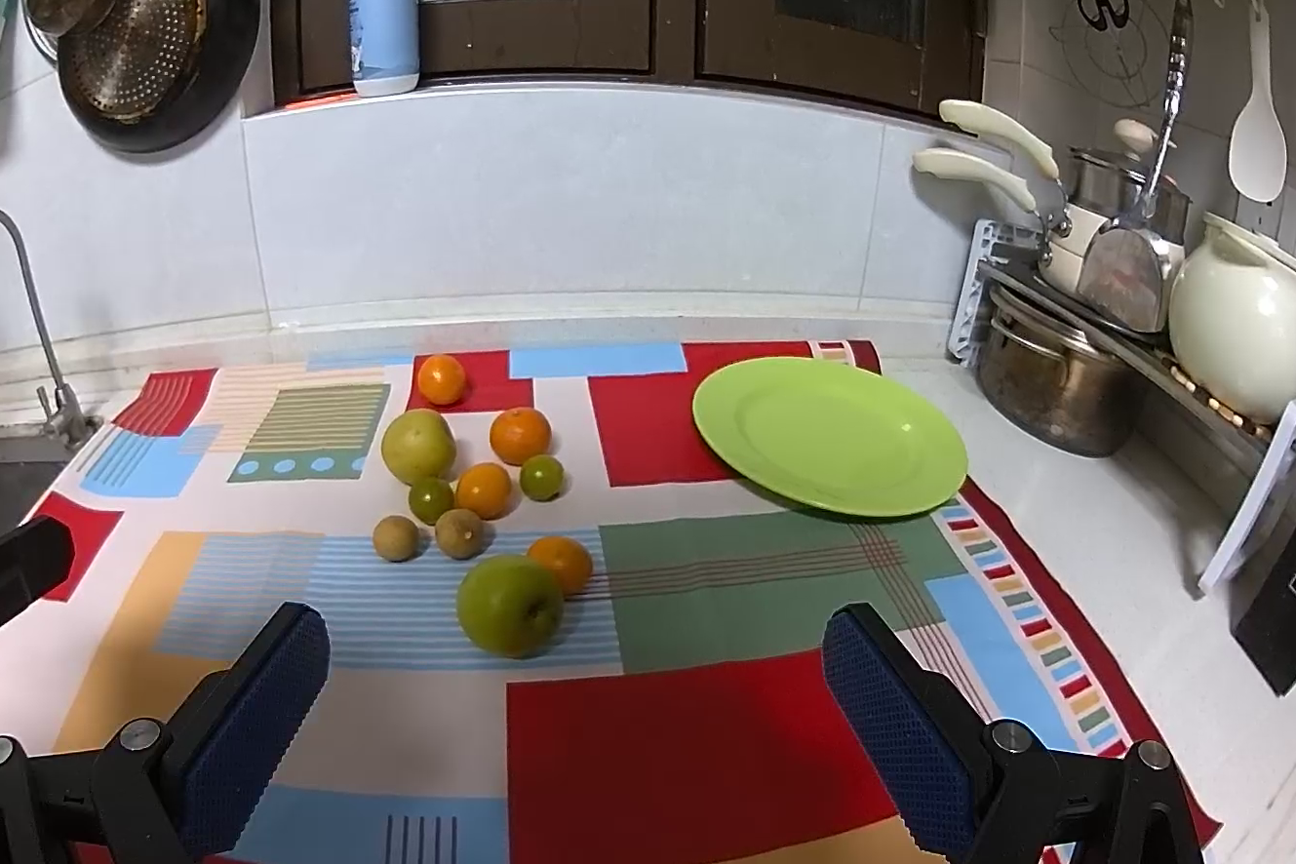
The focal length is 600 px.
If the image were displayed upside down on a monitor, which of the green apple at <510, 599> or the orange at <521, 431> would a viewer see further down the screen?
The orange
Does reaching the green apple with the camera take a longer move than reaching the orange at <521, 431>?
No
